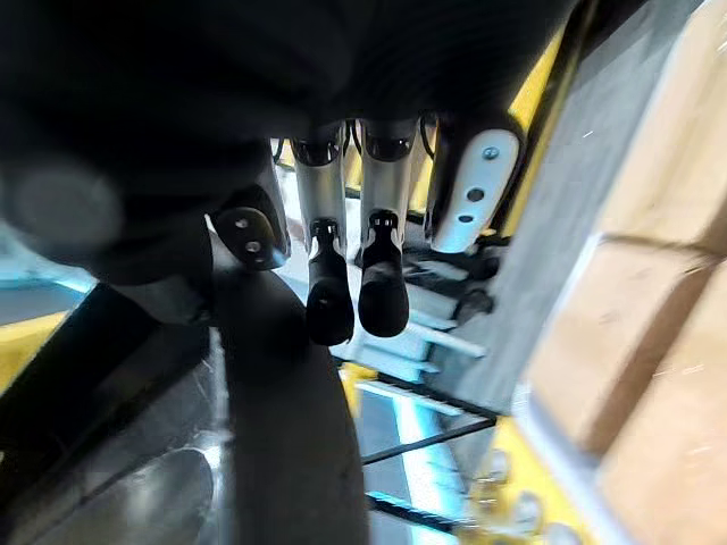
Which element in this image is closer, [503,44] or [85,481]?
[503,44]

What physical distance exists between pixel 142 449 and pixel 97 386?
0.119 ft

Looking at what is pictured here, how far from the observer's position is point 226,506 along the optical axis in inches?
3.28

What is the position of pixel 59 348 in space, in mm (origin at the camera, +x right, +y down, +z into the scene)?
(-124, 26, 143)

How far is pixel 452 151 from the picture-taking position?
7.4cm

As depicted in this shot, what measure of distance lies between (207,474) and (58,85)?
0.343ft

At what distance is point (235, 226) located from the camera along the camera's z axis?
79 mm

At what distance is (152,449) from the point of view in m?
0.112

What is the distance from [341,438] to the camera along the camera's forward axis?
0.113 meters

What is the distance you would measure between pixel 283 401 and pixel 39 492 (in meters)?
0.122

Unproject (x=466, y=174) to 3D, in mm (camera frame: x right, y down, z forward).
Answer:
(26, -26, 79)

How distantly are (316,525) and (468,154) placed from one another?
0.101 metres

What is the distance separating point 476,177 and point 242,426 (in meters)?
0.089

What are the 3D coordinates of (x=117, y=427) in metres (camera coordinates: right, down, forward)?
(-0.084, 0.050, 0.120)

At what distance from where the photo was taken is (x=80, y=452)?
0.123m

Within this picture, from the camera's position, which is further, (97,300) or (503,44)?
(97,300)

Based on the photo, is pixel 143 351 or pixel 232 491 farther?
pixel 143 351

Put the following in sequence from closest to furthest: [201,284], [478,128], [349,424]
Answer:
[478,128] < [201,284] < [349,424]

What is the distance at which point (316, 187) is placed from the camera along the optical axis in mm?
110

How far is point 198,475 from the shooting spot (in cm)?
10.5

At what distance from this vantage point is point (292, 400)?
108 mm

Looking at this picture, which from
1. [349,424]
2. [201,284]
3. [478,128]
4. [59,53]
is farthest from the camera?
[349,424]

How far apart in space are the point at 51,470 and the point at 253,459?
101mm
